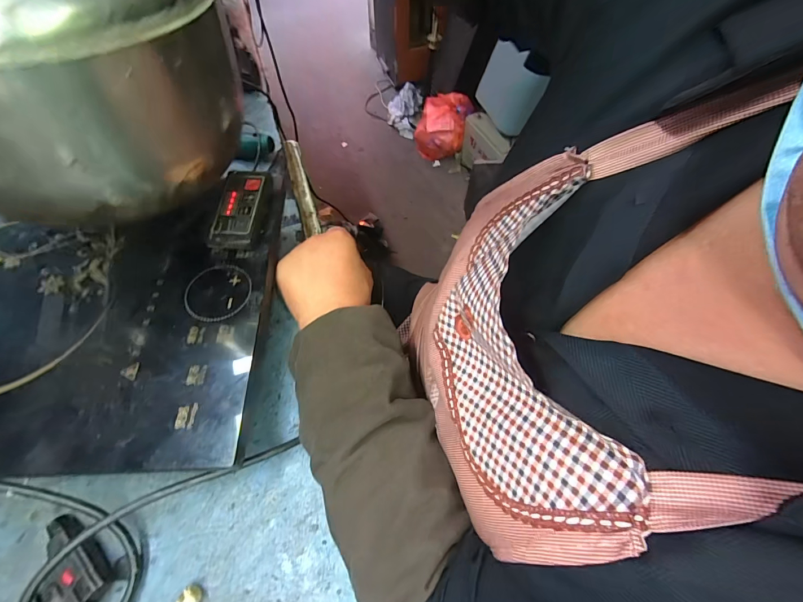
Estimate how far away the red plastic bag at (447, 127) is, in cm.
163.1
